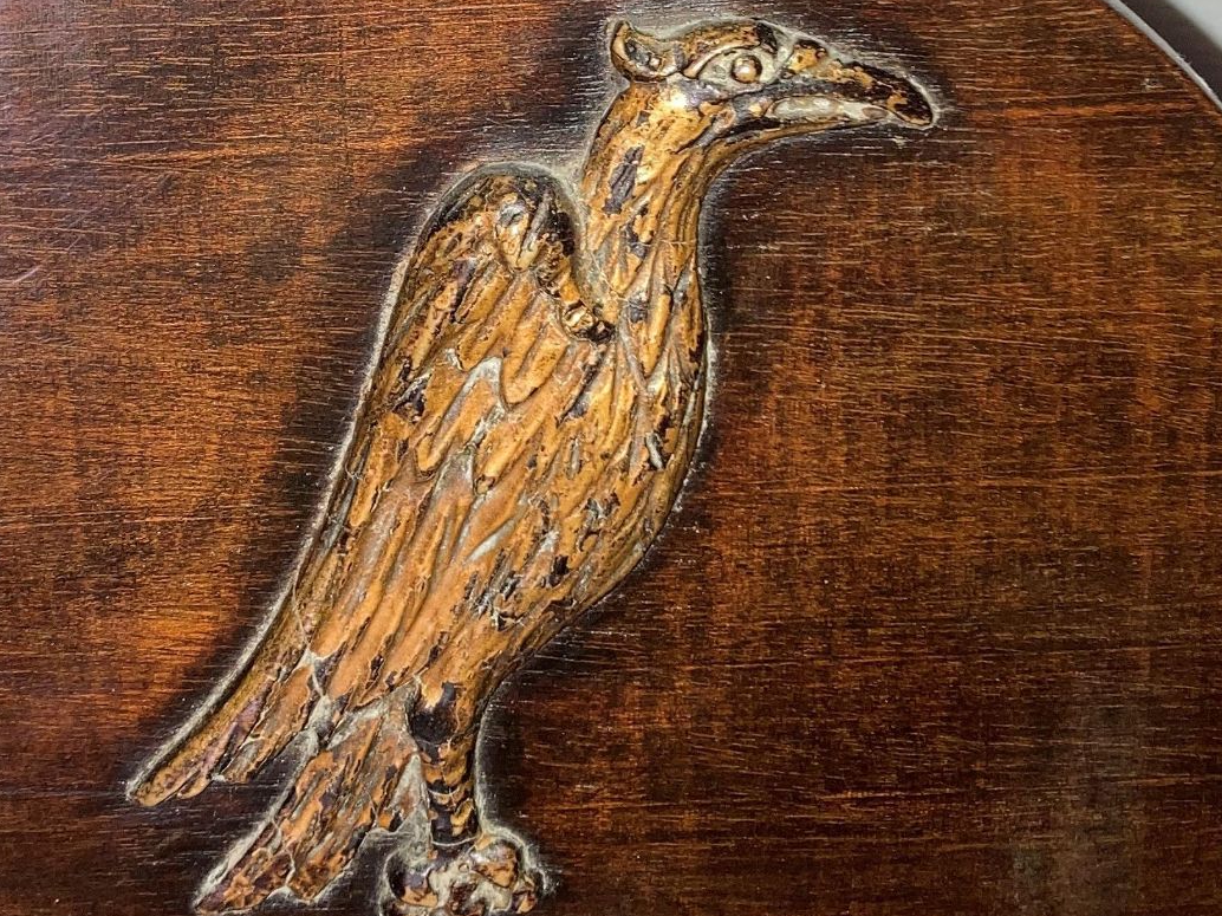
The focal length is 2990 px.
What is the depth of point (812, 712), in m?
0.350
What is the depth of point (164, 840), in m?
0.356
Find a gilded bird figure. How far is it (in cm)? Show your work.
Location: (502, 478)
Opposite edges: (231, 914), (748, 21)
Size in the image = sqrt((748 - 231)^2 + (914 - 21)^2) = 1032 px
Physical size: about 11.5 cm
Depth = focal length * physical size / size in the image = 2990 * 11.5 / 1032 = 33.3 cm
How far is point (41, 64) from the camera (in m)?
0.322
